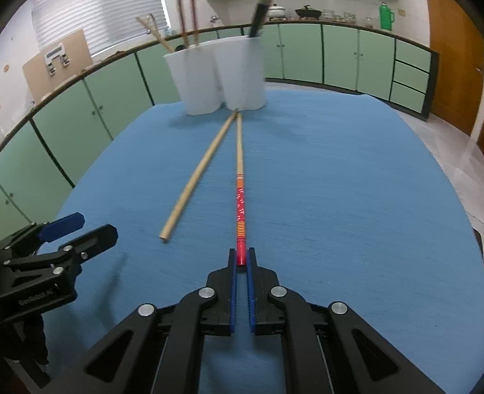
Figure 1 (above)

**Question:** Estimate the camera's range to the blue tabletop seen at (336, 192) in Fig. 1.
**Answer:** 15.6 cm

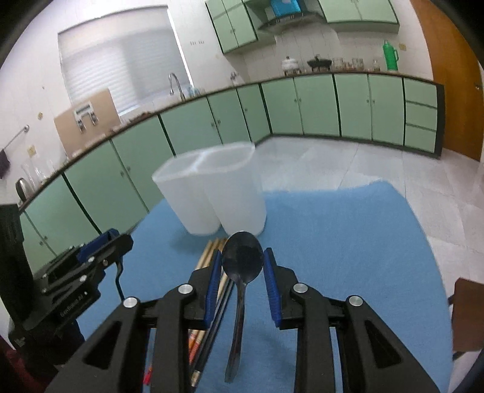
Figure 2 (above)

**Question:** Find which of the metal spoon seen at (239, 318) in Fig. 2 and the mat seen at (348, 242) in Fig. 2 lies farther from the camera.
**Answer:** the mat

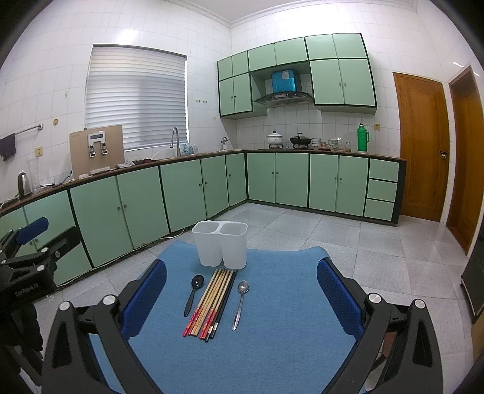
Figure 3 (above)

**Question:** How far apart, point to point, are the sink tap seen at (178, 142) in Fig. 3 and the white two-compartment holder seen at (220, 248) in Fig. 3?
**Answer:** 198.7 cm

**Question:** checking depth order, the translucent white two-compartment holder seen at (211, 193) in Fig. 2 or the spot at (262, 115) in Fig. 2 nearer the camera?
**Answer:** the translucent white two-compartment holder seen at (211, 193) in Fig. 2

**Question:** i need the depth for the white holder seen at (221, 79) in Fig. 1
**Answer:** 26.2 cm

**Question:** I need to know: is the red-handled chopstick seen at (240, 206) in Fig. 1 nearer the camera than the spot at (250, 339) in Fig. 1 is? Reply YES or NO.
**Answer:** NO

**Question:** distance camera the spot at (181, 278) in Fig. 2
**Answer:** 24.8 cm

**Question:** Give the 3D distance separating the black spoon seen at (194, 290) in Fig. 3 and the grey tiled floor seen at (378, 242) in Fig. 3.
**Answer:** 174.7 cm

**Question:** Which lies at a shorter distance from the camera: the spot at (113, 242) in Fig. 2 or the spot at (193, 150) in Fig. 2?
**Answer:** the spot at (113, 242) in Fig. 2

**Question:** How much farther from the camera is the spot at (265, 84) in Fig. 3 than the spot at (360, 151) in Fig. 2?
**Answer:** 115.2 cm

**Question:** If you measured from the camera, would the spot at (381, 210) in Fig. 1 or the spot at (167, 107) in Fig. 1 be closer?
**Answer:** the spot at (381, 210) in Fig. 1

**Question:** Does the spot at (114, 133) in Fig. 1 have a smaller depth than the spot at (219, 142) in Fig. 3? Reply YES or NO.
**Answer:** YES

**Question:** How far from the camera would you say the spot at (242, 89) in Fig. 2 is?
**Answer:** 181.0 cm

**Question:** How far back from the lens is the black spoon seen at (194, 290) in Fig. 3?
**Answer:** 43.4 cm

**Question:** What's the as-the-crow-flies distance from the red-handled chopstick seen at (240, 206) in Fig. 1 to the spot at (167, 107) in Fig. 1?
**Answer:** 36.3 cm

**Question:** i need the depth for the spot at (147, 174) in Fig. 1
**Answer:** 22.0 cm

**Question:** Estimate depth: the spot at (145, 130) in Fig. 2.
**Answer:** 120.9 cm

